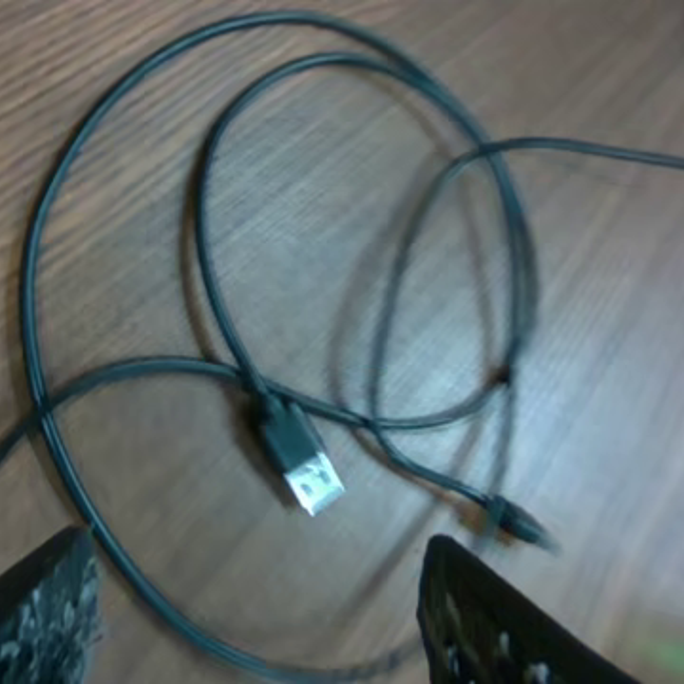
Before I do anything, I need to know how wide the plug at pixel (289, 436) is. [centimetres] Digits only. 1.5
